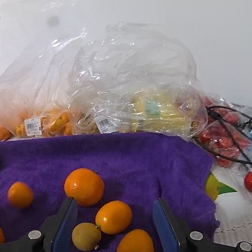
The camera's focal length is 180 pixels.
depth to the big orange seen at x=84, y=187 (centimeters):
17.0
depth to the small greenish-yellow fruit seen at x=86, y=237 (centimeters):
13.1
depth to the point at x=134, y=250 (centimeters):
11.3
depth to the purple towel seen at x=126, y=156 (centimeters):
25.7
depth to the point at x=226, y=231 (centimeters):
14.2
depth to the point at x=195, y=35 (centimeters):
34.6
